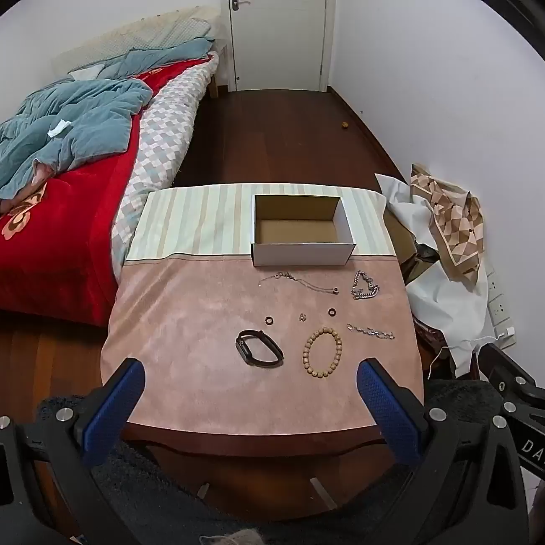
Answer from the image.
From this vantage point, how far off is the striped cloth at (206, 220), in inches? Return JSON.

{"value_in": 21.2}

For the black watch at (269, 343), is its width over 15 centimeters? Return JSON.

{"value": false}

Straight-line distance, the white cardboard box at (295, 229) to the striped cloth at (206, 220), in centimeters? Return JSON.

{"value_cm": 18.9}

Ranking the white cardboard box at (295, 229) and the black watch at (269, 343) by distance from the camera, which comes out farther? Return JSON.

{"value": "white cardboard box"}

